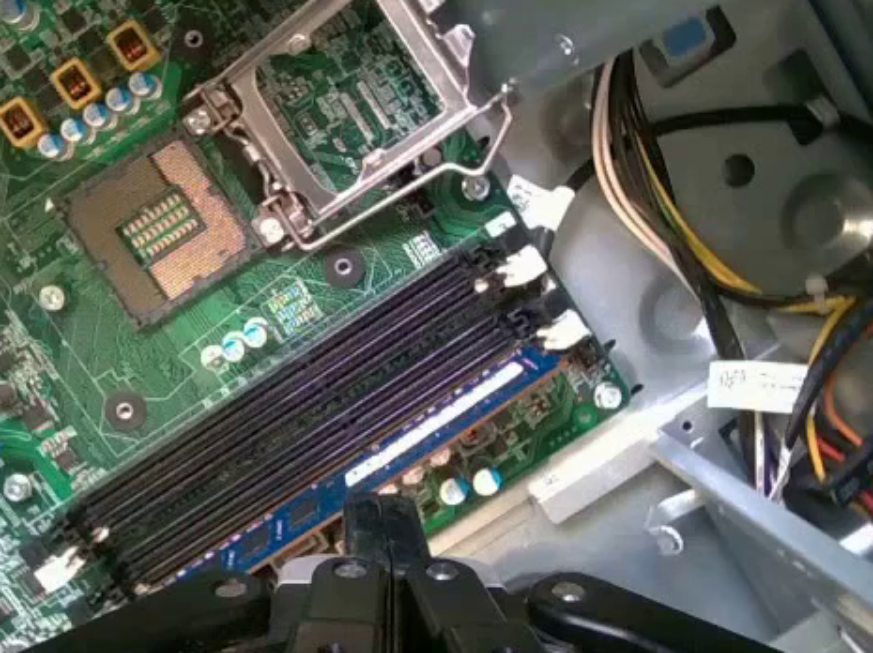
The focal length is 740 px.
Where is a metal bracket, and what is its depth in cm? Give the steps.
Location: (228, 106)
Edges: (264, 191), (468, 28)
Span in the image = sqrt((468 - 264)^2 + (191 - 28)^2) = 261 px
Real span: about 6.6 cm
Depth = focal length * real span / span in the image = 740 * 6.6 / 261 = 18.7 cm
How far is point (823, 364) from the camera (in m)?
0.17
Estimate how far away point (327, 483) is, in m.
0.20
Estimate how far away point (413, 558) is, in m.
0.13
